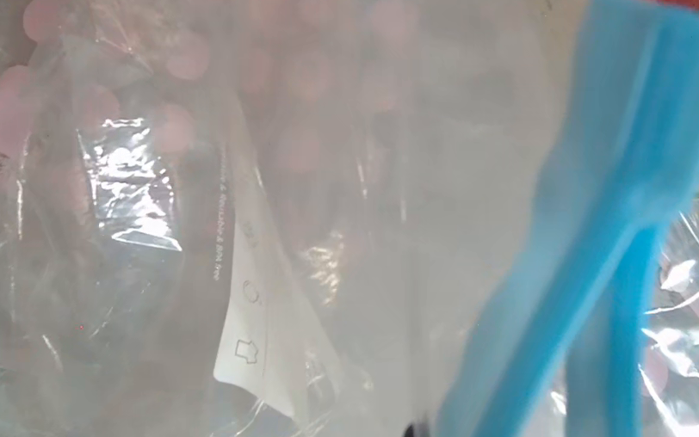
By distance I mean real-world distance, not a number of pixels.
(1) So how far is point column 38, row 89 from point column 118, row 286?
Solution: 11.1 centimetres
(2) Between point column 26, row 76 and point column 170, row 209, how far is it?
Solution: 10.4 centimetres
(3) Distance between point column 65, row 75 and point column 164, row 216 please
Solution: 9.2 centimetres
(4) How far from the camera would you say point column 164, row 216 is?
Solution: 35.0 centimetres
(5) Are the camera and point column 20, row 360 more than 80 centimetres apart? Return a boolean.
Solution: false
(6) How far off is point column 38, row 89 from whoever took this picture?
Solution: 34.4 centimetres
